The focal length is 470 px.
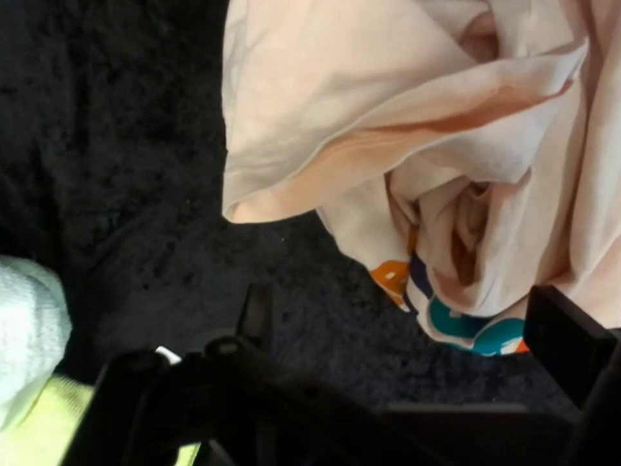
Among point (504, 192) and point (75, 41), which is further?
point (75, 41)

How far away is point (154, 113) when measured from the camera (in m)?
0.253

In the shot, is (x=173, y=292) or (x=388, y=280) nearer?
(x=388, y=280)

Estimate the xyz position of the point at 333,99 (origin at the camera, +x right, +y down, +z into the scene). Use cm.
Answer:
(0.9, -5.5, 19.6)

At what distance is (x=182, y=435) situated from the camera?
0.112 m

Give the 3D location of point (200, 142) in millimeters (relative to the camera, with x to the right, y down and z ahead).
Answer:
(-59, -49, 257)

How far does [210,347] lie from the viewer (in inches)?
4.55

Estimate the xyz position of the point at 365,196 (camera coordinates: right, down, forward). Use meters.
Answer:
(0.026, -0.017, 0.224)

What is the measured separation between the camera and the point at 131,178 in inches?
10.44

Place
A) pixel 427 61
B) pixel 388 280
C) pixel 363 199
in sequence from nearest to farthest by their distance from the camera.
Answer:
1. pixel 427 61
2. pixel 363 199
3. pixel 388 280

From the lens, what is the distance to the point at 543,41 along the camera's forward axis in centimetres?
19.6

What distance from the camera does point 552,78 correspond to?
176mm

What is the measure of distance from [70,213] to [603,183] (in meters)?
0.272

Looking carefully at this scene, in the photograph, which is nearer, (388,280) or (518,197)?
(518,197)

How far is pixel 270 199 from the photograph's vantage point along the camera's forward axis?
0.190 m

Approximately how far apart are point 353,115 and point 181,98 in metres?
0.106

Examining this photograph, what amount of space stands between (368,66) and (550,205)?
100 mm

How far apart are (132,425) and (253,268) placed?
19.2 cm

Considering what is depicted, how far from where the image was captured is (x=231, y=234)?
0.274 metres

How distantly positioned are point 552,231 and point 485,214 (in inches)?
1.27

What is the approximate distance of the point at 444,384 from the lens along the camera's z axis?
0.983 feet

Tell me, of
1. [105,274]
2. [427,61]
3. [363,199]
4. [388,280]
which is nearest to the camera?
[427,61]

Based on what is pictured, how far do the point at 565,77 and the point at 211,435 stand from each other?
17.5cm
